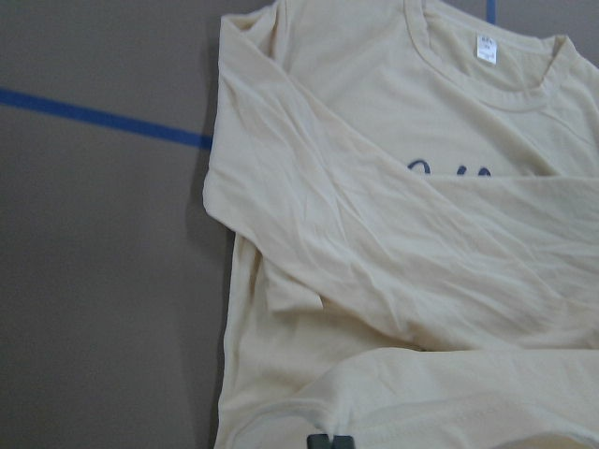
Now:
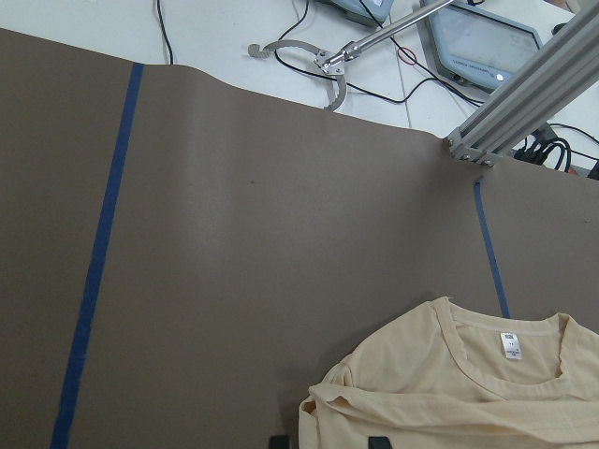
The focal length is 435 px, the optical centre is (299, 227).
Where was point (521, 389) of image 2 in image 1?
[485, 89]
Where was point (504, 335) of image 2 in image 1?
[480, 37]
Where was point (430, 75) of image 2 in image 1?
out of view
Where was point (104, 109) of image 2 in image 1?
out of view
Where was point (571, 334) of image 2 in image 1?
[564, 58]
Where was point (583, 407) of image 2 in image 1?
[554, 126]
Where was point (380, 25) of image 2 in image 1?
out of view
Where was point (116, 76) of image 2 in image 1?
out of view
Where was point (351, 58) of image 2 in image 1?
out of view
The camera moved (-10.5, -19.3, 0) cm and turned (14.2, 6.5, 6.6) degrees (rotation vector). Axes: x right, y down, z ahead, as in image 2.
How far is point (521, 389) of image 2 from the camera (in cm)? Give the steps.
Match in image 1: (485, 89)
Lens distortion: small
With the camera's turn undone = (485, 89) rotated by (-14.2, -6.5, -6.6) degrees = (412, 188)
Parallax in y = 188 - 389 = -201 px
Pixels from centre = 188 - 227 = -39 px
Depth = (focal length * move down - pixels from centre * move ahead) / parallax = (435 * (-19.3) - (-39) * 0) / (-201) = (-8395.5 - 0) / (-201) = -8395.5 / (-201) = 41.8 cm
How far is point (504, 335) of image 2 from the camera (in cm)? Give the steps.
Match in image 1: (480, 37)
Lens distortion: small
With the camera's turn undone = (480, 37) rotated by (-14.2, -6.5, -6.6) degrees = (399, 145)
Parallax in y = 145 - 335 = -190 px
Pixels from centre = 145 - 227 = -82 px
Depth = (focal length * move down - pixels from centre * move ahead) / parallax = (435 * (-19.3) - (-82) * 0) / (-190) = (-8395.5 - 0) / (-190) = -8395.5 / (-190) = 44.2 cm
